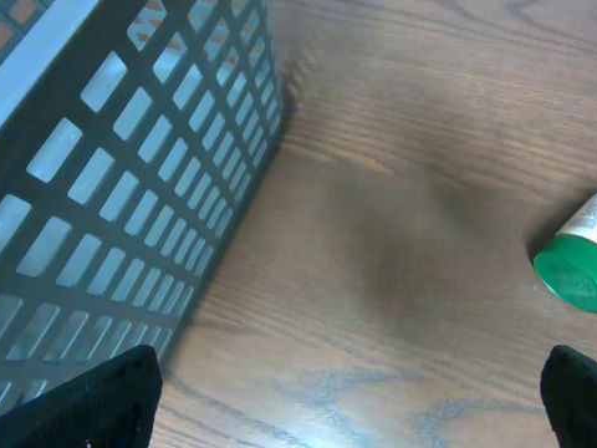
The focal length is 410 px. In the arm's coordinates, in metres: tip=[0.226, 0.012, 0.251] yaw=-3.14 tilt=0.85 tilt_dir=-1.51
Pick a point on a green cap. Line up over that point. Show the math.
Green cap: at (577, 269)
Going straight down, the gripper lands at: (363, 384)
Gap right in the image ≈ 0.162 m
Gap up in the image ≈ 0.081 m
Image right, in the arm's axes = (cos(yaw), sin(yaw)) = (cos(-3.14), sin(-3.14)) = (-1.000, -0.002)
Image up, in the arm's axes = (-sin(yaw), cos(yaw)) = (0.002, -1.000)
Move = gap right × image right + gap up × image up = 0.162 × (-1.000, -0.002) + 0.081 × (0.002, -1.000) = (-0.162, -0.081) m
Goal = tip + move = (0.226, 0.012) + (-0.162, -0.081) = (0.064, -0.069) m
Distance to move = √((-0.162)² + (-0.081)²) = 0.181 m
Lined up already (within 0.02 m)? 0.181 ≥ 0.02, so no
